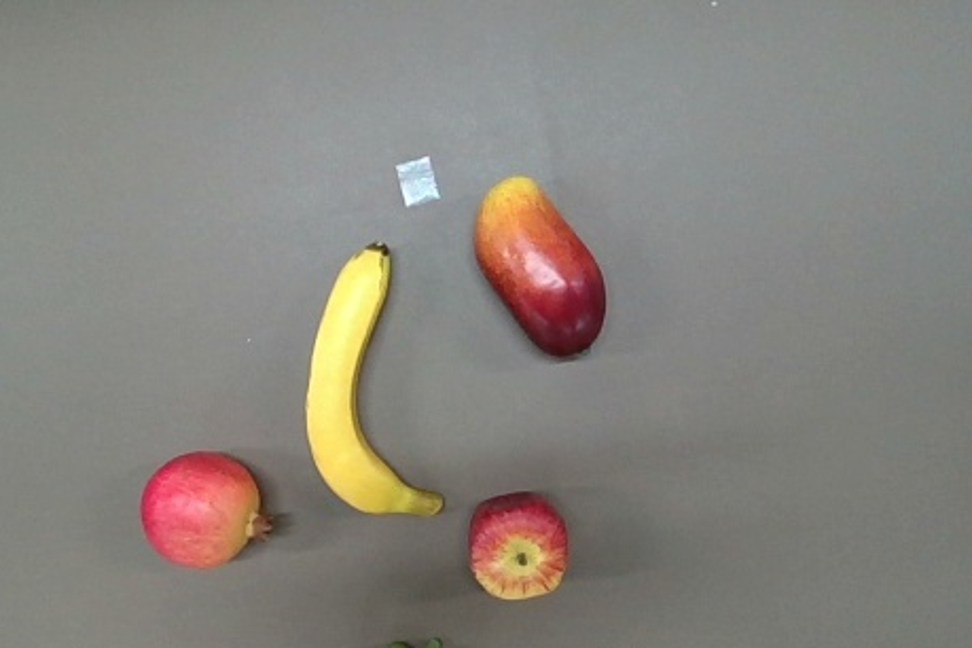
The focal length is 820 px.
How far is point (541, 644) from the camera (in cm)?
58.7
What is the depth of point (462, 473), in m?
0.58
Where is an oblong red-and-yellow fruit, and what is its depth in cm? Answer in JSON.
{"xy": [538, 265], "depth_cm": 51.0}
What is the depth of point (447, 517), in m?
0.58
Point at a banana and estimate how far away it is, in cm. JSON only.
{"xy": [350, 462], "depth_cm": 55.4}
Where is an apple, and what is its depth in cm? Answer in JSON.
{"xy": [519, 534], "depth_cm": 52.1}
